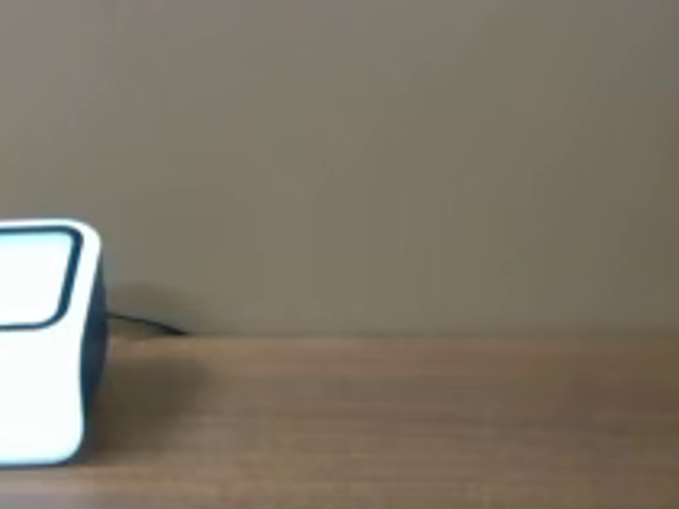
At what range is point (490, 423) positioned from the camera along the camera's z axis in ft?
1.718

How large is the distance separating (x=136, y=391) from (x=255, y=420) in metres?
0.077

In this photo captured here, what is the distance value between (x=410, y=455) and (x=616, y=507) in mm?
99

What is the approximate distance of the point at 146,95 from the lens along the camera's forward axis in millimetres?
588

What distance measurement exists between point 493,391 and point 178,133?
226 millimetres

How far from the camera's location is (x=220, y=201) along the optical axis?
60.8 centimetres

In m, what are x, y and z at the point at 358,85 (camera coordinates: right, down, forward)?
(0.009, -0.090, 0.582)

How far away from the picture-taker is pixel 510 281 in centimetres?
62.0

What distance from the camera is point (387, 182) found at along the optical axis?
0.601 m

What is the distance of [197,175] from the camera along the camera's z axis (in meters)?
0.603

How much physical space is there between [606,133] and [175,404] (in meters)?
0.277

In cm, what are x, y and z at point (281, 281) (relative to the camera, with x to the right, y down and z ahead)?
(-3.5, 1.7, 62.5)

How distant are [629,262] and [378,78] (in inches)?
7.09

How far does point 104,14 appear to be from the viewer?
0.573 meters

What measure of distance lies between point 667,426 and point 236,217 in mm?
264

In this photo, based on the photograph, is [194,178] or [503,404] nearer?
[503,404]

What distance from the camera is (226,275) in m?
0.624

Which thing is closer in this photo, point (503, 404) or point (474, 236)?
point (503, 404)

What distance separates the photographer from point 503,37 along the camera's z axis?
0.571 meters

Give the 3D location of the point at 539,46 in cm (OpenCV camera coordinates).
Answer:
(10.5, -10.8, 57.3)
